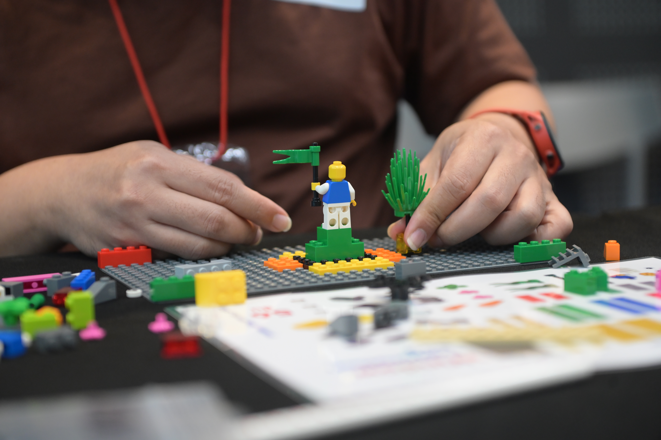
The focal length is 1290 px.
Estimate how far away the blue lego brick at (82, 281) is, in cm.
70.5
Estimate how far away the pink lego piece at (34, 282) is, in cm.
72.3
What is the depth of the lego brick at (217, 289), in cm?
66.9
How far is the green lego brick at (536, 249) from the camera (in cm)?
77.2
